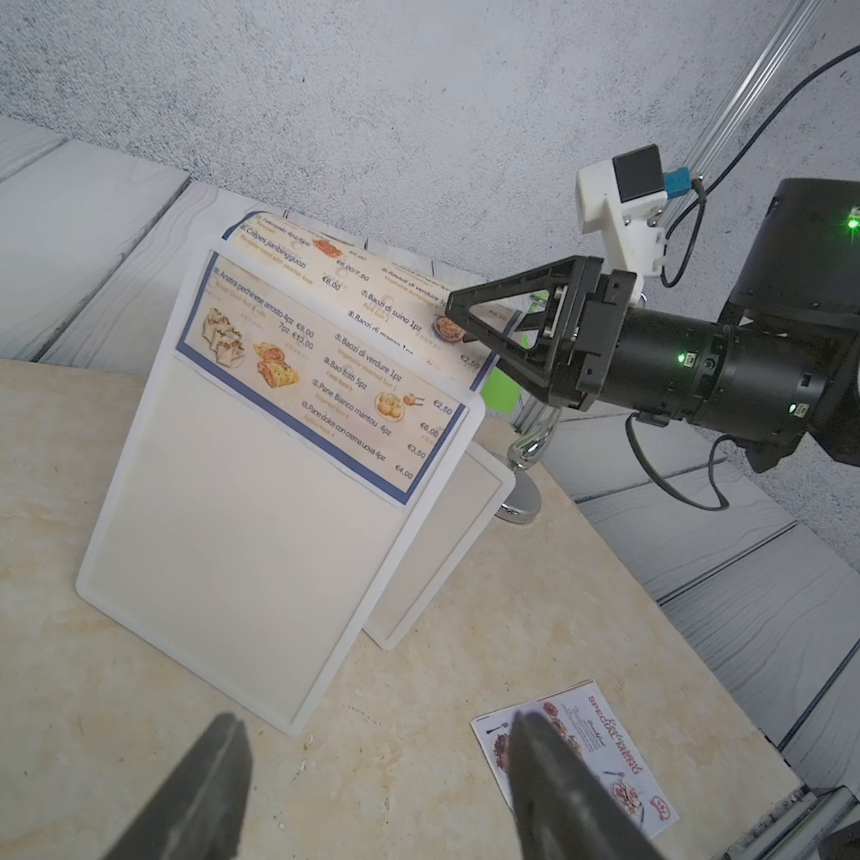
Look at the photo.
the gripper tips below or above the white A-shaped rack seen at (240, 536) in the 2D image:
below
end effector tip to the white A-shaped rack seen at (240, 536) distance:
281 millimeters
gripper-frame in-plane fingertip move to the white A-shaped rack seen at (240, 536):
left 94 millimeters, down 126 millimeters
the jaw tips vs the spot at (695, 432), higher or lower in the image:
lower
